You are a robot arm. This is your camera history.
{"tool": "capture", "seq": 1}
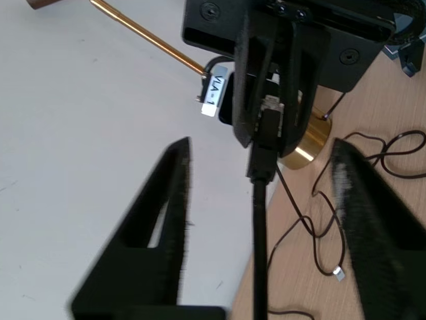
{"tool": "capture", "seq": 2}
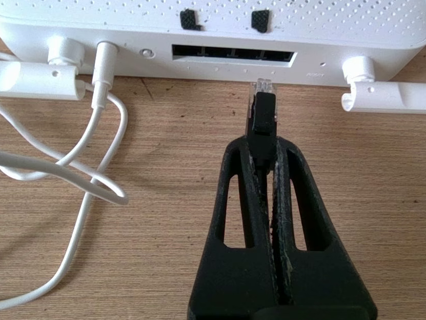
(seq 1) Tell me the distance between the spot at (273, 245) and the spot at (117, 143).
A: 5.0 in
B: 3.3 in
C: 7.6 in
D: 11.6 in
D: 11.6 in
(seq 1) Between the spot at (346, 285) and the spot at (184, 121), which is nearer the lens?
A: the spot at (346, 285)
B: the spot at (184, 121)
A: the spot at (346, 285)
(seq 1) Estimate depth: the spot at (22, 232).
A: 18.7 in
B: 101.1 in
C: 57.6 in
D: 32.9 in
A: 18.7 in
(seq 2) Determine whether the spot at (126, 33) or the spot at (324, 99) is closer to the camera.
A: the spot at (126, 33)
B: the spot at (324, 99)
A: the spot at (126, 33)
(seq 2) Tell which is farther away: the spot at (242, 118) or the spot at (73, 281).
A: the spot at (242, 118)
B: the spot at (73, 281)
A: the spot at (242, 118)
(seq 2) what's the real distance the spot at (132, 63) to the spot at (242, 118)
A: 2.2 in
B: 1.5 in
A: 2.2 in
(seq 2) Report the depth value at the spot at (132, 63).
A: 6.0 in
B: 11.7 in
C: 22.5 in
A: 6.0 in
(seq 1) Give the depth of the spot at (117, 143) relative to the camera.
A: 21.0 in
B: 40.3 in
A: 21.0 in
